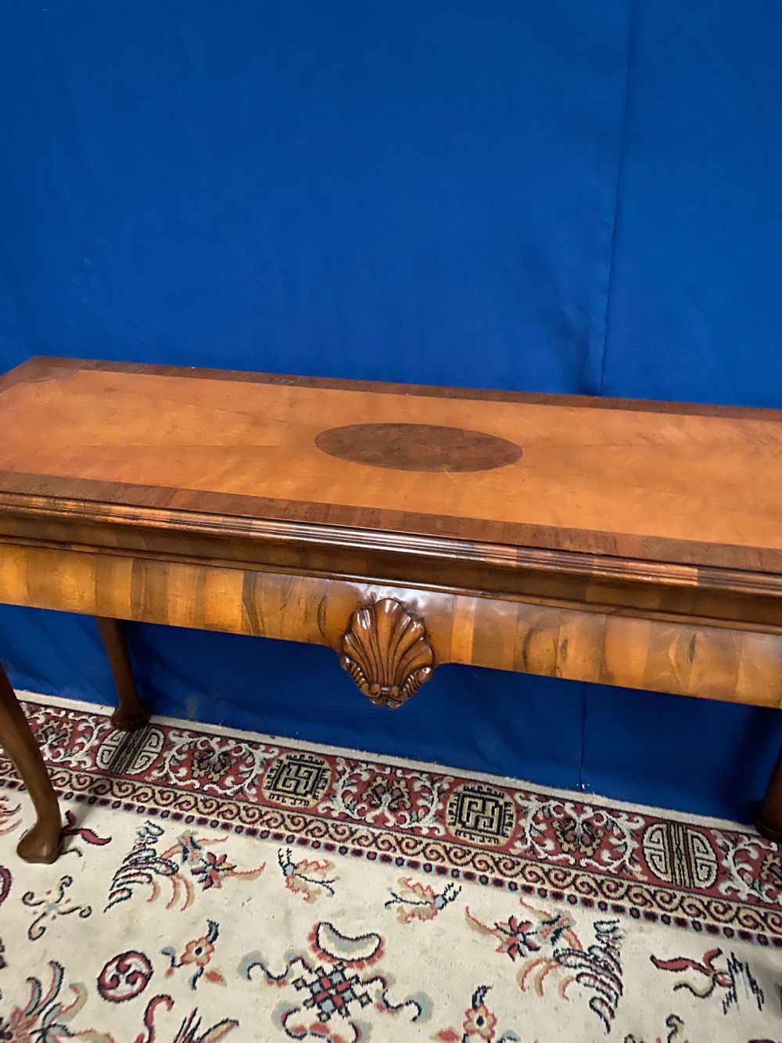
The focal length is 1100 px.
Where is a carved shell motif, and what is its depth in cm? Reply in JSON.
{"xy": [387, 653], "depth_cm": 153.6}
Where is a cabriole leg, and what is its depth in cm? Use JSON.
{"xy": [122, 677], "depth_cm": 233.1}
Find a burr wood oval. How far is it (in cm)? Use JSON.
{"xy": [417, 447], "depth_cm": 170.1}
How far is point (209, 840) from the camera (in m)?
2.091
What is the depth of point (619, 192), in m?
1.808
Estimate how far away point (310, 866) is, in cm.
204.3
